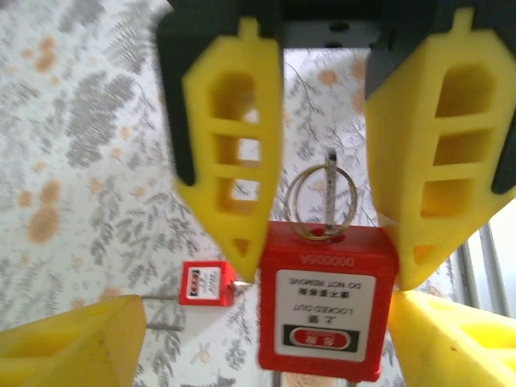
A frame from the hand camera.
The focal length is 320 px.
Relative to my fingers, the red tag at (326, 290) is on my right.
